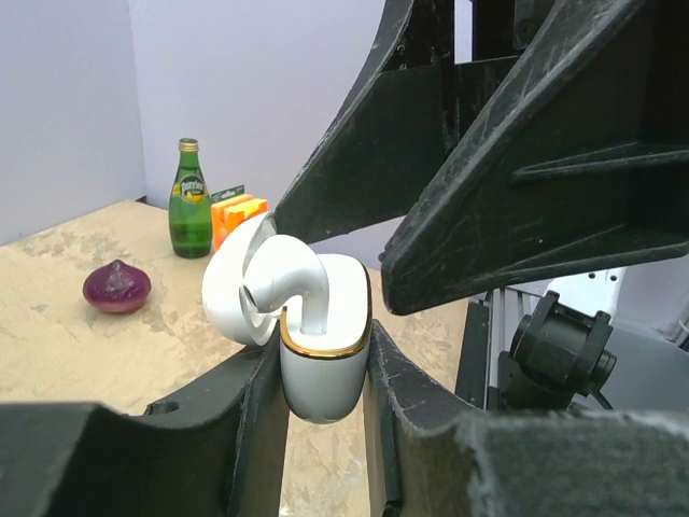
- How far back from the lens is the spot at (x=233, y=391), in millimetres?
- The spot at (x=233, y=391) sits about 82 millimetres away.
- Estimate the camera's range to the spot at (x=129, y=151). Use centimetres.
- 82.9 centimetres from the camera.
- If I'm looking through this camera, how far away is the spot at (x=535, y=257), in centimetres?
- Depth: 9.7 centimetres.
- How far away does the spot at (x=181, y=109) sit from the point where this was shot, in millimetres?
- Around 790 millimetres.
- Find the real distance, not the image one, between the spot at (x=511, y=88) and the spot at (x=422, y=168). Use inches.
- 2.6 inches or so.
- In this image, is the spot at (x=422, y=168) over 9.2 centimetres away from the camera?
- Yes
